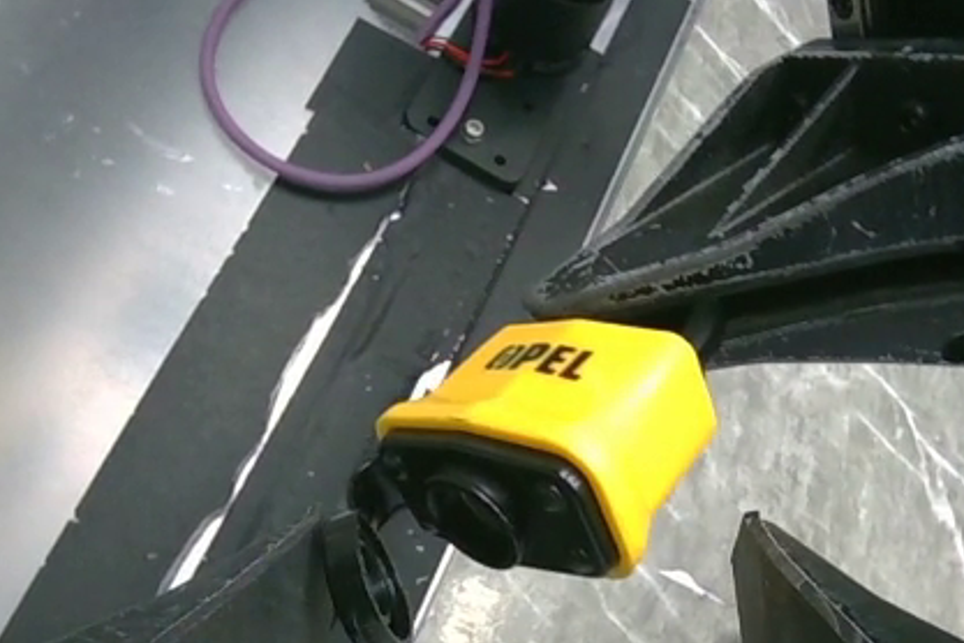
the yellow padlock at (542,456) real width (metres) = 0.053
